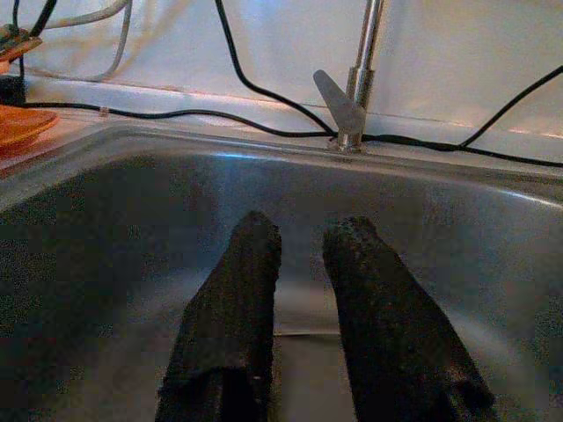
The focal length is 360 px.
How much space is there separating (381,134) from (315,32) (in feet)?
0.464

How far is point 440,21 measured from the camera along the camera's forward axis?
0.390 metres

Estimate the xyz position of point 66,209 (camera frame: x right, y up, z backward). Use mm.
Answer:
(-160, -4, -264)

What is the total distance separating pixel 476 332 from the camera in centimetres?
37.0

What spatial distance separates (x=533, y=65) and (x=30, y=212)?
510mm

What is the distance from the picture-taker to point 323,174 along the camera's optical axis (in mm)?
367

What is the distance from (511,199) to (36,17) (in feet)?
1.787

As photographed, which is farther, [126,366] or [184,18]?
[184,18]

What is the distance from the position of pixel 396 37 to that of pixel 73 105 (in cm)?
38.4

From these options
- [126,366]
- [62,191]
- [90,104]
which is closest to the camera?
[62,191]

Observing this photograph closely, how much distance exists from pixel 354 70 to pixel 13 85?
0.397 m

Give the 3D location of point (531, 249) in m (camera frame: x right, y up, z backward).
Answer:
(0.243, -0.043, -0.339)

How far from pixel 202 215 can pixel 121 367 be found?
6.19 inches

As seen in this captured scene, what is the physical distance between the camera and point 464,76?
16.19 inches

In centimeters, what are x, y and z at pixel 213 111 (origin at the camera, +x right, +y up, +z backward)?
(-8.0, 11.2, -42.3)

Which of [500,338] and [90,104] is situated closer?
[500,338]

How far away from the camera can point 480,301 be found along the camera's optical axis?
1.210 ft

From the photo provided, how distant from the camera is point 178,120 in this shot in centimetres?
42.7

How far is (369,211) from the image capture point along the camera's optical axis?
0.375 metres

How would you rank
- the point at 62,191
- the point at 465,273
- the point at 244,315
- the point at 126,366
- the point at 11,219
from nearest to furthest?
1. the point at 244,315
2. the point at 11,219
3. the point at 62,191
4. the point at 126,366
5. the point at 465,273

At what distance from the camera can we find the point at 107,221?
1.012 ft

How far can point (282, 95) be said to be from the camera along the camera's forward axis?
42.7cm

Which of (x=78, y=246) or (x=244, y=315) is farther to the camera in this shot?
(x=78, y=246)
